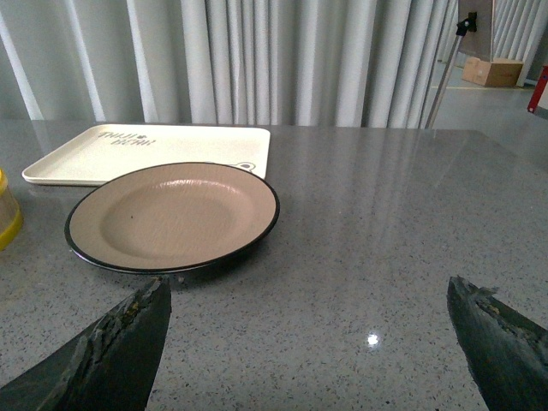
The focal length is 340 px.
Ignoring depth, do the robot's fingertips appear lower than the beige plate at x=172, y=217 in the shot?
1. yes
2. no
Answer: 1
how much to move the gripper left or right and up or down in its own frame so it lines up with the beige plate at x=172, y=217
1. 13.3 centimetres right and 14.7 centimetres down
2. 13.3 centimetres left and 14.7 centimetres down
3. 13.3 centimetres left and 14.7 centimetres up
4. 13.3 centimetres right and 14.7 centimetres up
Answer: 2
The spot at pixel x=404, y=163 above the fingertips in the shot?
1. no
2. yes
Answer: 2
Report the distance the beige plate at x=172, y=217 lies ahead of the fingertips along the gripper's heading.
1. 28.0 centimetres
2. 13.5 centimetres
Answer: 1
